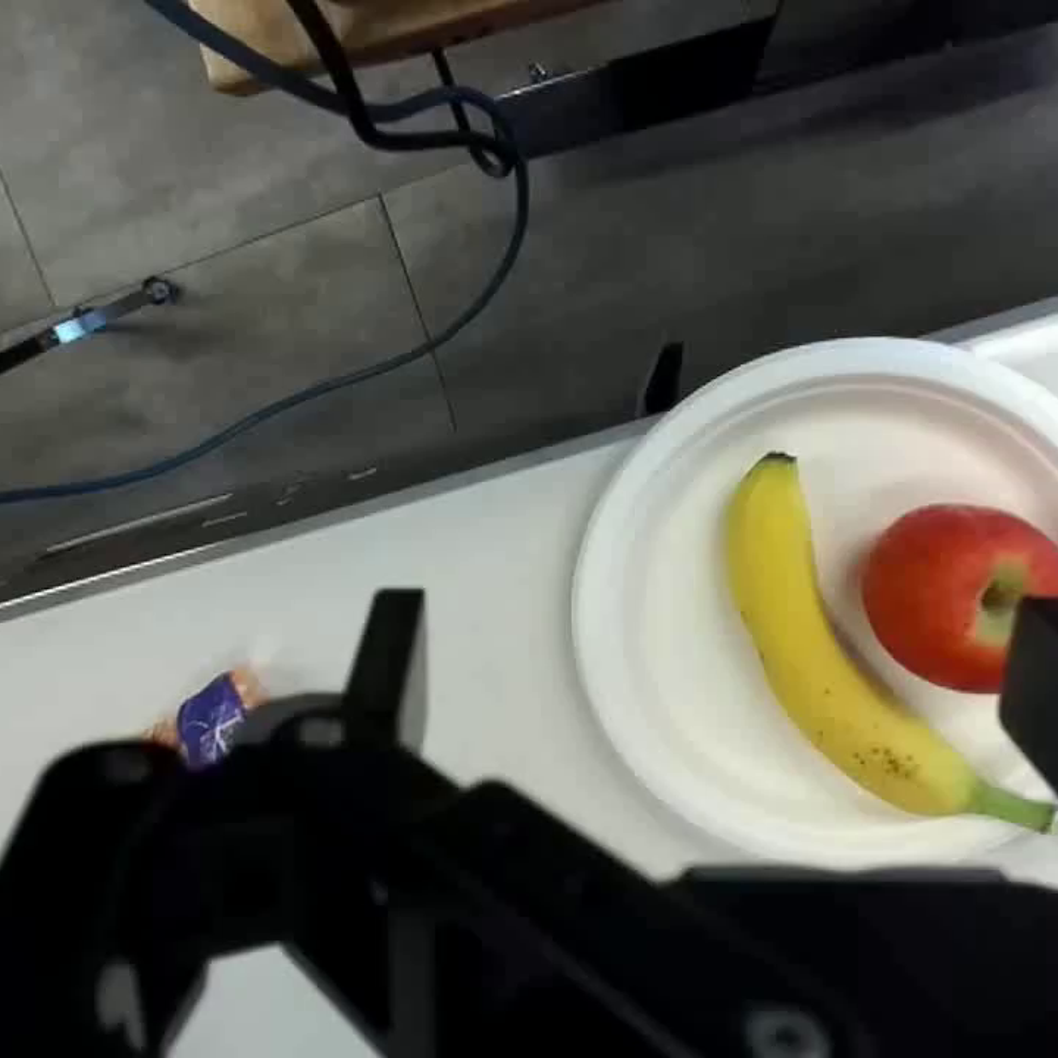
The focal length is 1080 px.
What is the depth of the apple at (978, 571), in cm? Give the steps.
Physical size: about 6.9 cm
Edges: (894, 659), (1028, 520)
Apparent size = sqrt((1028 - 894)^2 + (659 - 520)^2) = 193 px
Distance = focal length * physical size / apparent size = 1080 * 6.9 / 193 = 38.6 cm
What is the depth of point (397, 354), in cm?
139.9
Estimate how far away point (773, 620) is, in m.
0.433
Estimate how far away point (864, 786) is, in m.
0.449
